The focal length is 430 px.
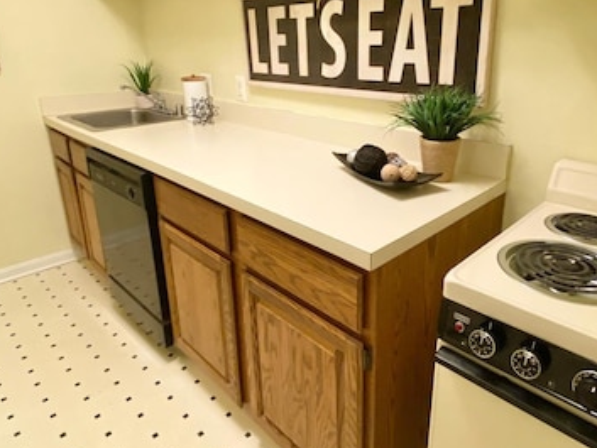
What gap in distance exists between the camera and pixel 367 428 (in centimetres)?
109

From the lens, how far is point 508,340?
0.72m

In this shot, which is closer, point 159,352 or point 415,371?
point 415,371

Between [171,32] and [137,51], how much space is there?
397 mm

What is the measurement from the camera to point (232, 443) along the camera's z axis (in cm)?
162

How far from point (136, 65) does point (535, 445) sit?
2830 mm

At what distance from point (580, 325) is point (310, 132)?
50.4 inches

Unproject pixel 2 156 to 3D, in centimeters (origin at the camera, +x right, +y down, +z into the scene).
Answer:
(-165, -40, 253)

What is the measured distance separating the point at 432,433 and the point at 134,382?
1.38m

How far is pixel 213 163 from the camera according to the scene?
4.88ft

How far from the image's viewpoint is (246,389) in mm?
1533

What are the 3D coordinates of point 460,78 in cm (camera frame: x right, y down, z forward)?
(49, -44, 121)

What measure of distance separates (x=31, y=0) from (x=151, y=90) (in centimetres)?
76

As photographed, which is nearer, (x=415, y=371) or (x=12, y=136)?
(x=415, y=371)

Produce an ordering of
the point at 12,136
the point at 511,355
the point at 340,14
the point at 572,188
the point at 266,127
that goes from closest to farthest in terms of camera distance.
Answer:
the point at 511,355
the point at 572,188
the point at 340,14
the point at 266,127
the point at 12,136

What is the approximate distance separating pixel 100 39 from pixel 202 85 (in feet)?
3.01

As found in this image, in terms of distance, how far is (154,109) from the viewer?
8.80ft

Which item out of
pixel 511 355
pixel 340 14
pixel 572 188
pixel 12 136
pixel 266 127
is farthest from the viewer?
pixel 12 136

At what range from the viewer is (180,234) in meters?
1.55

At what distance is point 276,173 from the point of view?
1.37 metres

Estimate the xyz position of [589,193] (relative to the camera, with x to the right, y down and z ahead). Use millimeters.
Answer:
(740, -82, 1042)

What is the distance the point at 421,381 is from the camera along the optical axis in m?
1.17

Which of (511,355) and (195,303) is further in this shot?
(195,303)
